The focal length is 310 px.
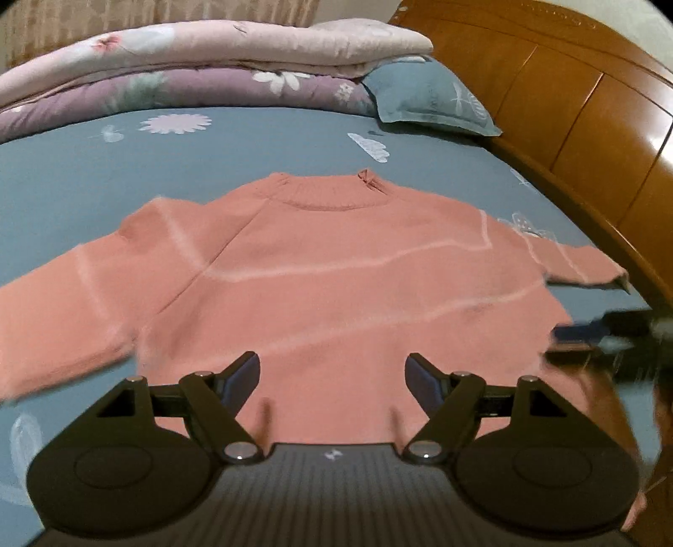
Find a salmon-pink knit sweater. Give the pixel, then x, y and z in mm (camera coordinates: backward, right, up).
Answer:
(337,286), at (-273, 3, -3)

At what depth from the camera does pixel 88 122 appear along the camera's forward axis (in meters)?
0.471

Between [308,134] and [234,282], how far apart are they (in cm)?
43.7

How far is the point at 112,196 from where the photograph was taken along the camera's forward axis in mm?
310

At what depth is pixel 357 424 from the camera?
18.7cm

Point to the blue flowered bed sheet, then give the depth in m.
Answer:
(126, 168), 0.359 m

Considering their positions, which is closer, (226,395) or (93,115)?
(226,395)

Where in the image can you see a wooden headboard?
(589, 126)

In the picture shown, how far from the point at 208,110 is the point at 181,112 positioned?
0.064 meters

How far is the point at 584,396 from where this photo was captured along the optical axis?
233 millimetres

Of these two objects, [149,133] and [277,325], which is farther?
[149,133]

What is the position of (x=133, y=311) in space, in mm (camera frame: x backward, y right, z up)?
(-205, -154, -22)

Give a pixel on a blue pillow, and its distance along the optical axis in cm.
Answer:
[433, 101], 70.1 cm

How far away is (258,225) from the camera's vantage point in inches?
12.20

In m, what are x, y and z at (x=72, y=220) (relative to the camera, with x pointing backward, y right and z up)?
(-0.265, -0.306, 0.073)

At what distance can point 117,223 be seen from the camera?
28.0 cm

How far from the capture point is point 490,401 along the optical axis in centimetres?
8.6

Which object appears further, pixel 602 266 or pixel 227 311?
pixel 602 266

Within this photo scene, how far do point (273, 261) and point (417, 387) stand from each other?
19.3 centimetres

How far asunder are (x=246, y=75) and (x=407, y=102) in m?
0.407

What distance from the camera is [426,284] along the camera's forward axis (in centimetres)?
29.5
